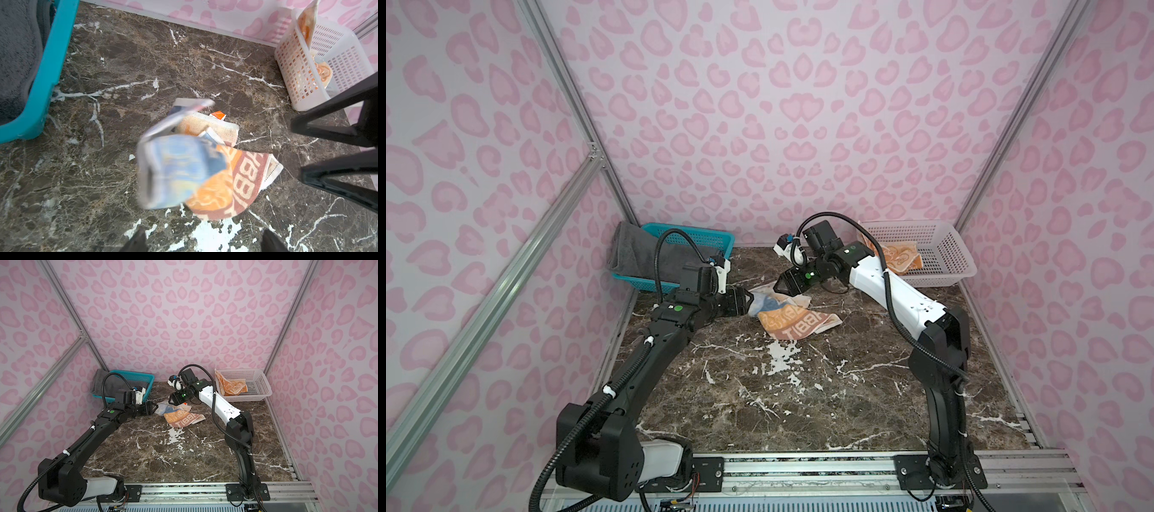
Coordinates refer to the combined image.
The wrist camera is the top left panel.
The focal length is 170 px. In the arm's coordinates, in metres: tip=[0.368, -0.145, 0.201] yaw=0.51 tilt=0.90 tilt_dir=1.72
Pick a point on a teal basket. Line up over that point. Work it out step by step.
Teal basket: at (46, 79)
Spot straight below the gripper: (149, 221)
Error right in the picture ≈ -0.124 m
Error up in the picture ≈ 0.125 m
Picture right, in the arm's axes = (cos(yaw), sin(yaw)) = (cos(0.51), sin(0.51)) = (0.873, 0.488)
Picture up, in the arm's axes = (-sin(yaw), cos(yaw)) = (-0.488, 0.873)
Move = error right × picture right + error up × picture up = -0.124 × (0.873, 0.488) + 0.125 × (-0.488, 0.873) = (-0.169, 0.049) m
Target = tip + move = (0.368, -0.145) + (-0.169, 0.049) = (0.199, -0.096) m
Length of the move = √((-0.169)² + 0.049²) = 0.176 m
Lined up already (within 0.02 m)? 0.176 ≥ 0.02, so no
